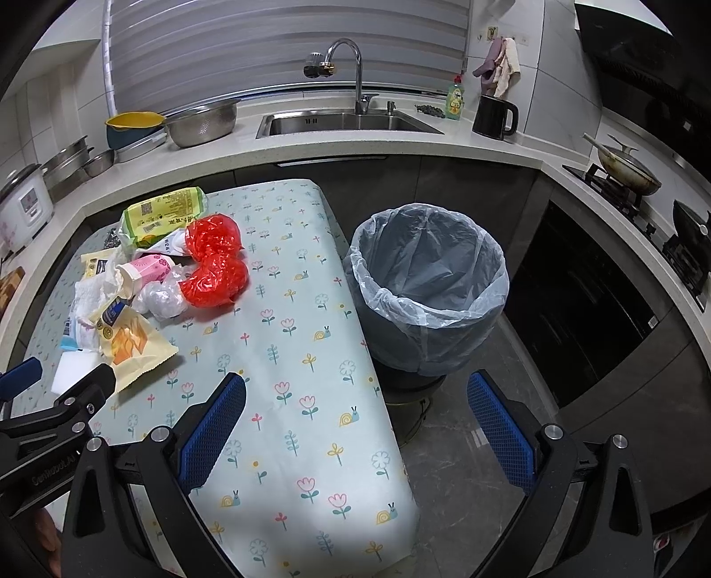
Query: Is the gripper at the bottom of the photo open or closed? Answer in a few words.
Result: It is open.
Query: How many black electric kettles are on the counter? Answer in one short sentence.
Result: There is one black electric kettle on the counter.
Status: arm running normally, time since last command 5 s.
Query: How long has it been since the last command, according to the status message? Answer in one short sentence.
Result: It has been 5 s since the last command.
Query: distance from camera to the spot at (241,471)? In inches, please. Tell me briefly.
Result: I'd say 7.7 inches.
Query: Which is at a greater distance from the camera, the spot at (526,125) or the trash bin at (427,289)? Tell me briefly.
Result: The spot at (526,125) is further.
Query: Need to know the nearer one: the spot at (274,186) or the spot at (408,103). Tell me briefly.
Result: It's the spot at (274,186).
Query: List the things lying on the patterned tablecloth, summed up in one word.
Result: Packaging
